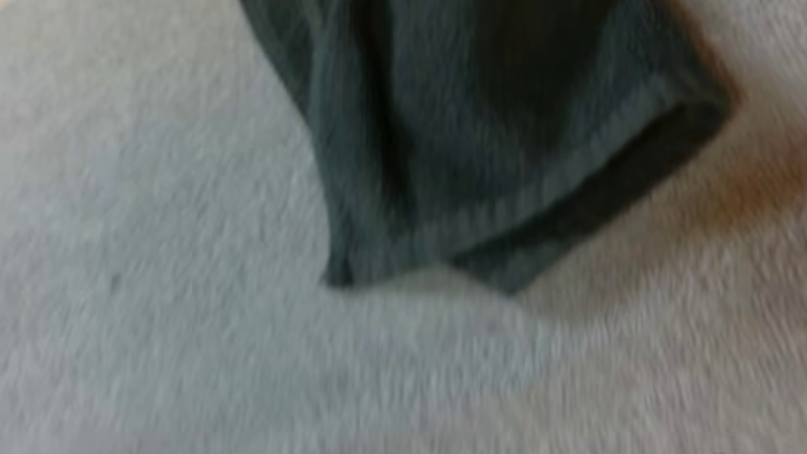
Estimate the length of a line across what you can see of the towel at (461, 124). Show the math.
Physical size: about 14.8 cm
Opposite edges: (308, 124), (720, 124)
Apparent size = 720 - 308 = 412 px
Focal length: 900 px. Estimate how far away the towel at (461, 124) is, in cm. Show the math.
Distance from the camera = focal length * physical size / apparent size = 900 * 14.8 / 412 = 32.3 cm
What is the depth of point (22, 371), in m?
0.410
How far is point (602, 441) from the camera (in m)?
0.285
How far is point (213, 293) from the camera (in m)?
0.365
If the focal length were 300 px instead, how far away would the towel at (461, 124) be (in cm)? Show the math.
Distance from the camera = focal length * physical size / apparent size = 300 * 14.8 / 412 = 10.8 cm
